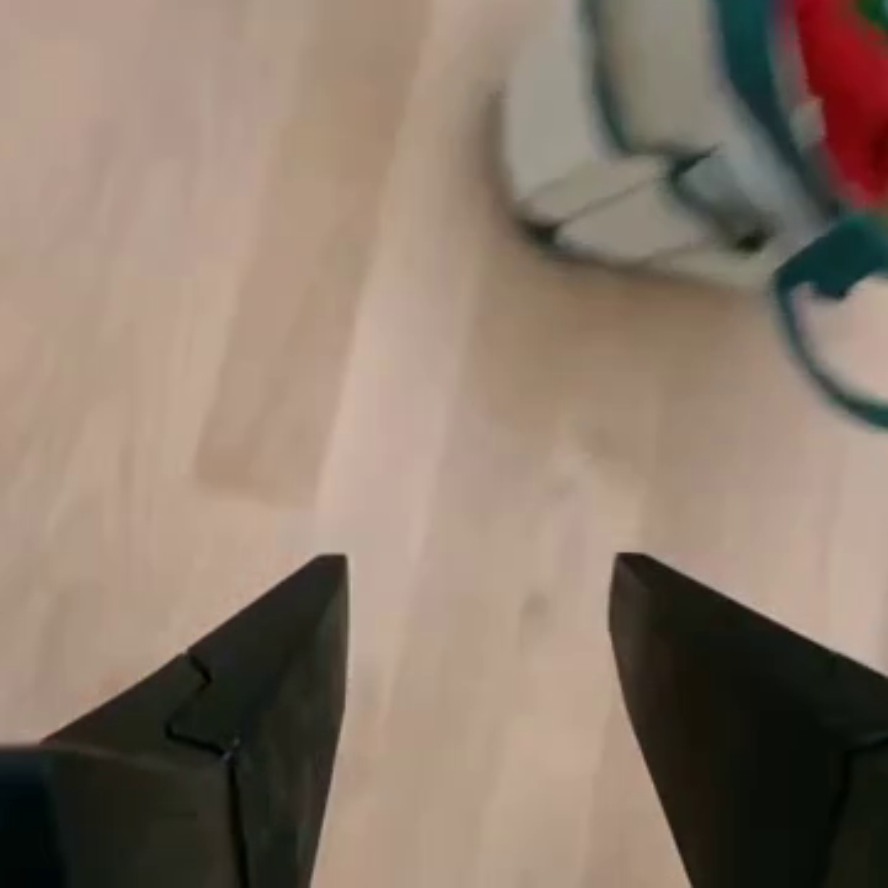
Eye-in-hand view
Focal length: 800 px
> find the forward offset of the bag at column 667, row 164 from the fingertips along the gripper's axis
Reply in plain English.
Only counting the approach direction, the bag is forward of the fingertip plane by 16.8 cm.
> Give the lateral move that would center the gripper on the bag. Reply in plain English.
With respect to the gripper tips, the lateral displacement of the bag is 7.3 cm to the right.
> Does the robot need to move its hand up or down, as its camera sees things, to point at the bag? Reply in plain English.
To point right at the bag, the image-frame shift for the gripper is up.
